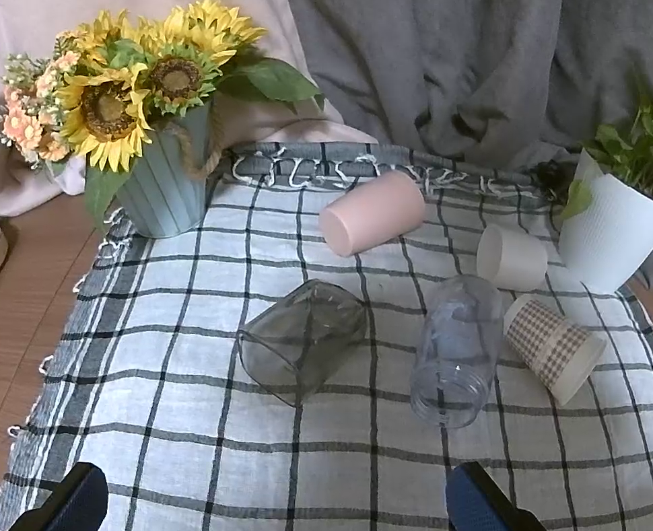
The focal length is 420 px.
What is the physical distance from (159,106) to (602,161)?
17.32 inches

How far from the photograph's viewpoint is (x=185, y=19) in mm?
355

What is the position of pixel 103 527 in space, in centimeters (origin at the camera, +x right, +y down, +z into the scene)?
(-16.0, 18.4, 22.2)

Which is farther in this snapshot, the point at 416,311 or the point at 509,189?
the point at 509,189

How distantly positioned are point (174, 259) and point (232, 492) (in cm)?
27.5

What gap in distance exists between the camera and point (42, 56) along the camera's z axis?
38.3 cm

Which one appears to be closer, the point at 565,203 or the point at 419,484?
the point at 419,484

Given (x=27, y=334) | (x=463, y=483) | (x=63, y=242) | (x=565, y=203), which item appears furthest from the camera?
(x=565, y=203)

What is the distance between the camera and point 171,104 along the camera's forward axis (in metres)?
0.305

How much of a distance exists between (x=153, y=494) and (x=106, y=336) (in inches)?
6.77

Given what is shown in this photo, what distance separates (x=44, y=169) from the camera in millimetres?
562

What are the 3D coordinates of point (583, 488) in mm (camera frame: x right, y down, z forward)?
(228, 173, 265)

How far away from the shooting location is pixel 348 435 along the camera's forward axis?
29.9 centimetres

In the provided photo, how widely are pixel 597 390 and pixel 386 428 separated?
233 mm

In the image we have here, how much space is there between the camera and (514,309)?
356 mm

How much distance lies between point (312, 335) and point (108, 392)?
19.0cm

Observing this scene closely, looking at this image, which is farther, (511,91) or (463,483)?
(511,91)

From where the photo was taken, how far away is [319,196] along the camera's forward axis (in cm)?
54.5

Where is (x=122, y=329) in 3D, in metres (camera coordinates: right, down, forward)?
(-0.197, 0.057, 0.365)

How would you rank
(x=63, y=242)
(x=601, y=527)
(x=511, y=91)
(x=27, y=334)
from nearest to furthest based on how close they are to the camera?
(x=601, y=527)
(x=27, y=334)
(x=511, y=91)
(x=63, y=242)

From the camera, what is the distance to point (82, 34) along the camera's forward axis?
0.966 feet

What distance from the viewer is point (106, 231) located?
488mm

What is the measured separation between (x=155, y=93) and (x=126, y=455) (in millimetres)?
293
